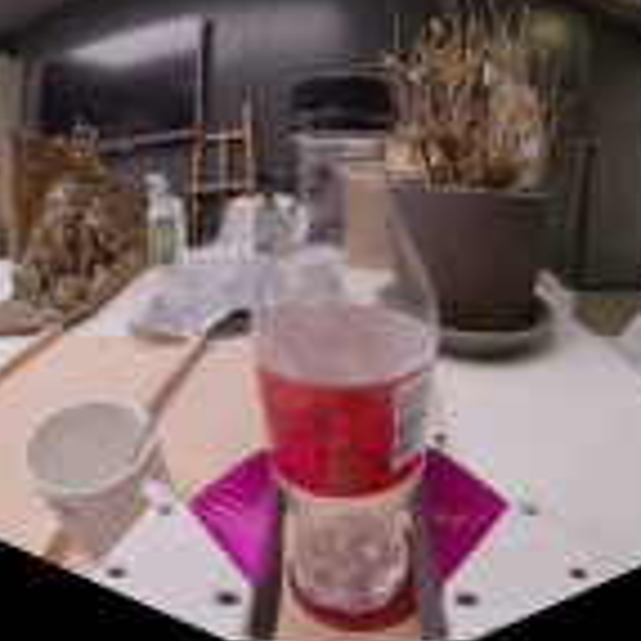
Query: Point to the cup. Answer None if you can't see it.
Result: 91,459
